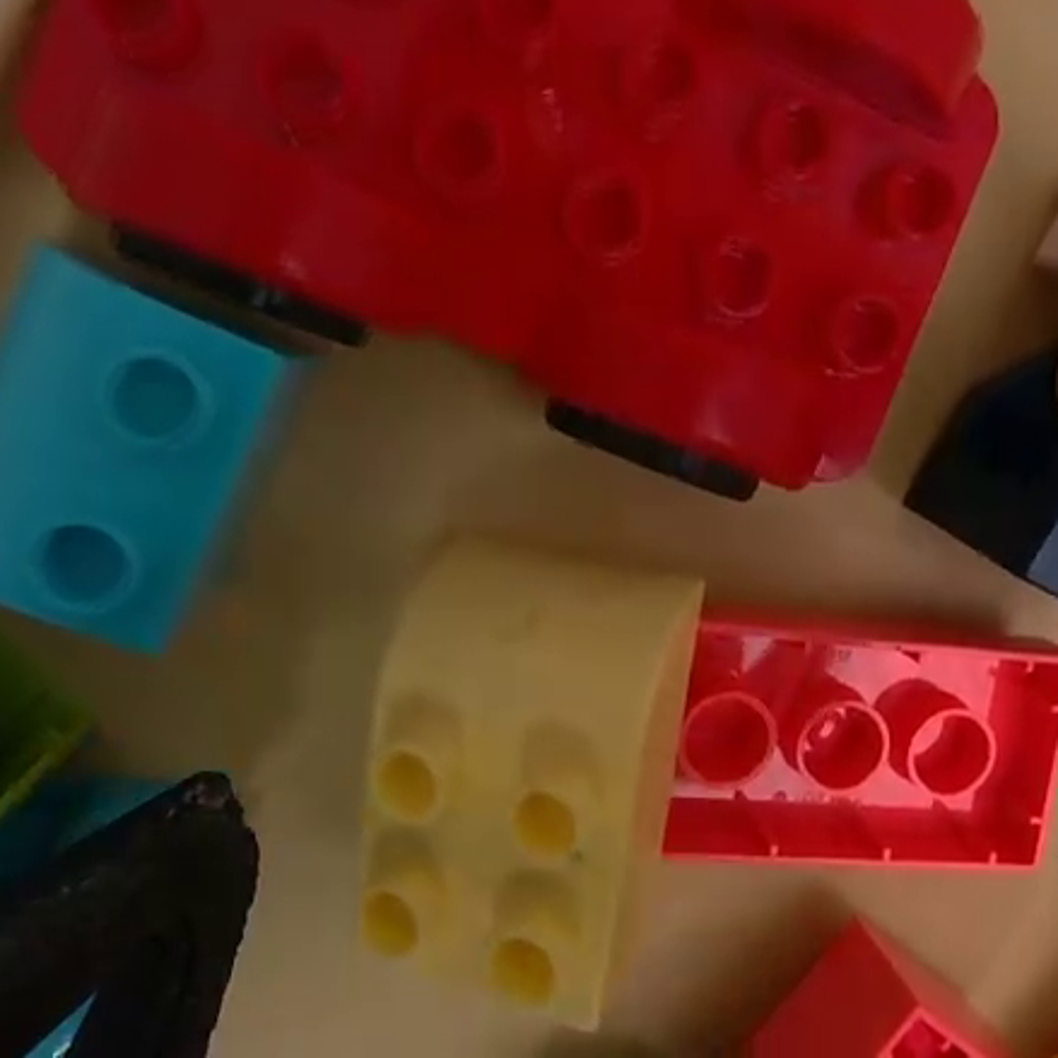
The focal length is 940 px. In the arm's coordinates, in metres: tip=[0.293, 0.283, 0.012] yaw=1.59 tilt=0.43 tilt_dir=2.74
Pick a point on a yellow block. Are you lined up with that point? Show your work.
Yellow block: at (509, 782)
Going straight down, the gripper lands at: (646, 805)
Error right in the image ~ -0.014 m
Error up in the image ~ 0.001 m
Image right, in the arm's axes = (cos(yaw), sin(yaw)) = (cos(1.59), sin(1.59)) = (-0.019, 1.000)
Image up, in the arm's axes = (-sin(yaw), cos(yaw)) = (-1.000, -0.019)
Move = error right * image right + error up * image up = -0.014 * (-0.019, 1.000) + 0.001 * (-1.000, -0.019) = (-0.001, -0.014) m
Goal = tip + move = (0.293, 0.283) + (-0.001, -0.014) = (0.292, 0.269) m
Length of the move = sqrt((-0.001)**2 + (-0.014)**2) = 0.014 m
Lined up (within 0.02 m)? 0.014 < 0.02, so yes
